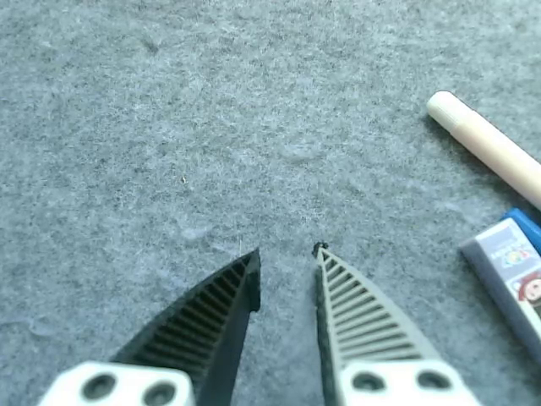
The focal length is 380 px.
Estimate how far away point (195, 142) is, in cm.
16.9
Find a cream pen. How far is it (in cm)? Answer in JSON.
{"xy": [486, 144], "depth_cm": 14.7}
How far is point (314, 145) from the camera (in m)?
0.16
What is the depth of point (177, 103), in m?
0.17
